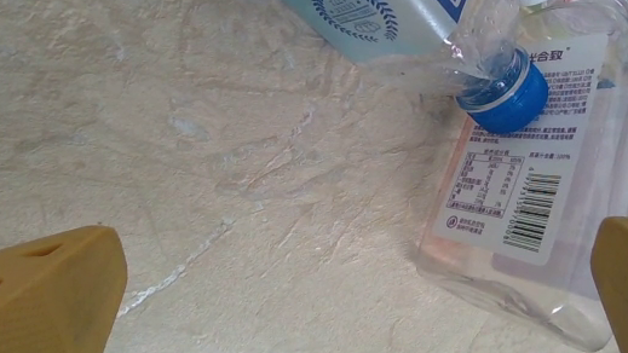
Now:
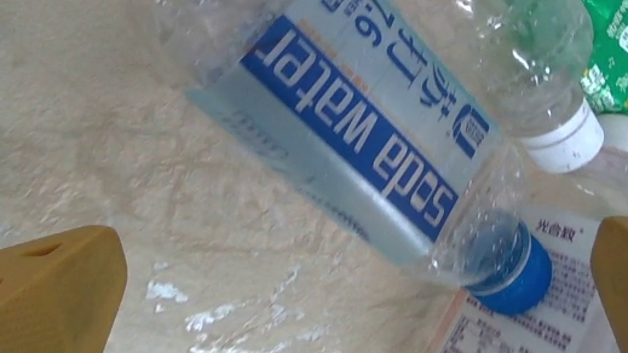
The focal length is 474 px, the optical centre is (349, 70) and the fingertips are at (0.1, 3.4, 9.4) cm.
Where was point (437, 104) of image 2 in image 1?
out of view
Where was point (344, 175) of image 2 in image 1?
out of view
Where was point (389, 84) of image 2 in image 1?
out of view
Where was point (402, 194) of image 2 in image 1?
out of view
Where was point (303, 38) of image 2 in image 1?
out of view
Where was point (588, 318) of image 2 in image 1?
[589, 107]
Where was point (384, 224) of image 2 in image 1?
[411, 1]
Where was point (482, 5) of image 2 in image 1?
out of view
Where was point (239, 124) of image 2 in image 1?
out of view
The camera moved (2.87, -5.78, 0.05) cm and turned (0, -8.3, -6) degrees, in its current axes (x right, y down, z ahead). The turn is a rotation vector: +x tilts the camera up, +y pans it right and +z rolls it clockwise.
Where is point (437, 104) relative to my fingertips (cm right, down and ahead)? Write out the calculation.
In image 1: out of view, so can't triangulate
Estimated depth ≈ 13.3 cm
Right of the camera = (x - centre x) * depth / focal length = (437 - 349) * 13.3 / 474 = 2.5 cm
Down from the camera = (y - centre y) * depth / focal length = (104 - 70) * 13.3 / 474 = 1.0 cm
Offset = (right, down, depth) - fingertips = (2.5, 1.0, 13.3) - (0.1, 3.4, 9.4) = (2.4, -2.4, 3.9) cm
Would the fingertips close on that exact spot? no
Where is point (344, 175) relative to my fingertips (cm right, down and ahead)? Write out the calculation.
In image 1: out of view, so can't triangulate
Estimated depth ≈ 12.0 cm
Right of the camera = (x - centre x) * depth / focal length = (344 - 349) * 12.0 / 474 = -0.1 cm
Down from the camera = (y - centre y) * depth / focal length = (175 - 70) * 12.0 / 474 = 2.7 cm
Offset = (right, down, depth) - fingertips = (-0.1, 2.7, 12.0) - (0.1, 3.4, 9.4) = (-0.2, -0.7, 2.6) cm
Would the fingertips close on that exact spot? no
